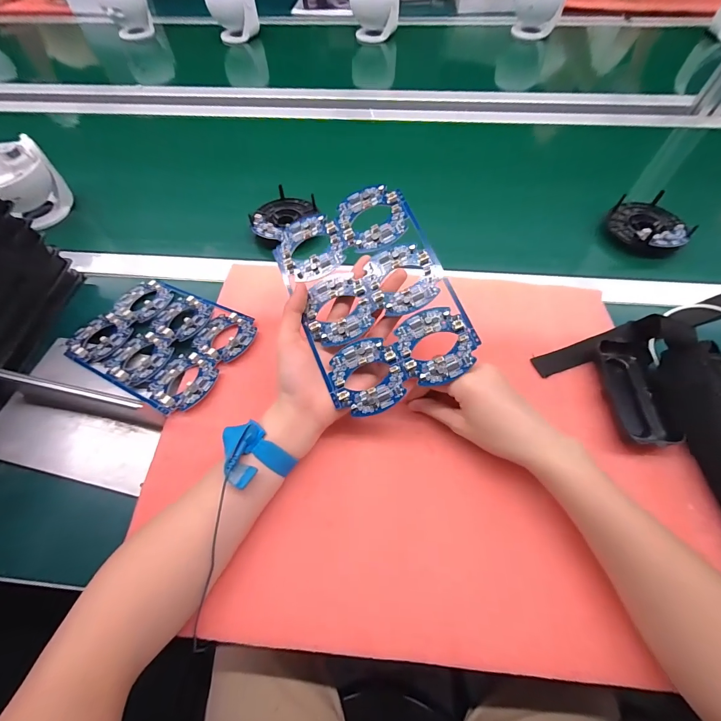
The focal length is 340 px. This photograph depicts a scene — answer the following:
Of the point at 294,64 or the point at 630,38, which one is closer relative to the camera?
the point at 294,64

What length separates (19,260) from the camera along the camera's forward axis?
0.39m

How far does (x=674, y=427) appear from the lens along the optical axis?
31.7 centimetres

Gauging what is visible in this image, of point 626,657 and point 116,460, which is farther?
point 116,460

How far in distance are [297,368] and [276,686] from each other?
39.9 centimetres

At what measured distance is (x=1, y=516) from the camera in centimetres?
31.0

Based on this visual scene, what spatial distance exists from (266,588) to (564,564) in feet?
0.79

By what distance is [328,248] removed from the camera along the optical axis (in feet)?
1.08

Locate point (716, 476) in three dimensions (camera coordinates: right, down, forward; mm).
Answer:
(302, 99, 286)

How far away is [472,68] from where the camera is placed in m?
1.00

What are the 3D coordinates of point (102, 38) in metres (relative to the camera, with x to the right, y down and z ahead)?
(-0.798, -0.999, 1.043)

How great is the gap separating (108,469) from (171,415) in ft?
0.26

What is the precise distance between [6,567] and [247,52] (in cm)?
116.2

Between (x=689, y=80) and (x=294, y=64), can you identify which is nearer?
(x=689, y=80)

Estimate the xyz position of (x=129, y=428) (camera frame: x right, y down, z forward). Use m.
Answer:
(-0.238, 0.071, 0.347)

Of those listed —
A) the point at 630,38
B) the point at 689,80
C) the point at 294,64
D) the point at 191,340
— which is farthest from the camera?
the point at 630,38

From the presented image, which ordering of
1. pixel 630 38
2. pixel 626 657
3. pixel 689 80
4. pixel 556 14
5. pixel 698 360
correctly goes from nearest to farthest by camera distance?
1. pixel 626 657
2. pixel 698 360
3. pixel 556 14
4. pixel 689 80
5. pixel 630 38

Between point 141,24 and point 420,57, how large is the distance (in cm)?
78.9

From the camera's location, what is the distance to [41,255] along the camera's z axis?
1.348 feet

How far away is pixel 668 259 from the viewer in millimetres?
479

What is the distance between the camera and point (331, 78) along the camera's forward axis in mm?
1190

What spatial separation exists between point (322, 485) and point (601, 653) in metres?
0.24

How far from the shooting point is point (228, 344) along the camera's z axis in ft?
1.22
